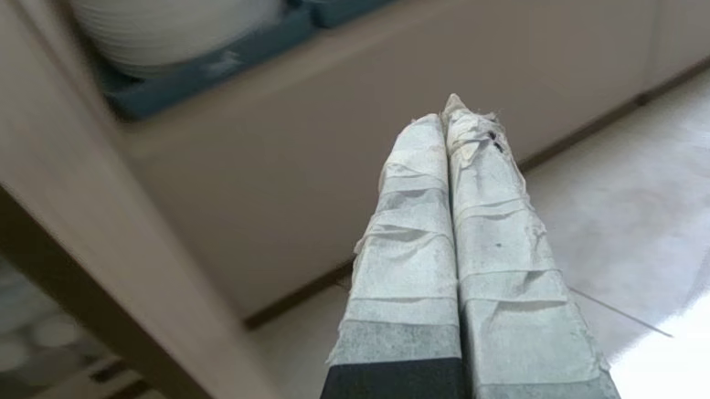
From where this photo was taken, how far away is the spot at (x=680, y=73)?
approx. 1083 mm
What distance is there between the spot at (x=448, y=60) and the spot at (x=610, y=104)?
approx. 417 mm
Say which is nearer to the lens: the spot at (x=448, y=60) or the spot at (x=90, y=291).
the spot at (x=90, y=291)
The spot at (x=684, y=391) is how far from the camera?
approx. 776 mm
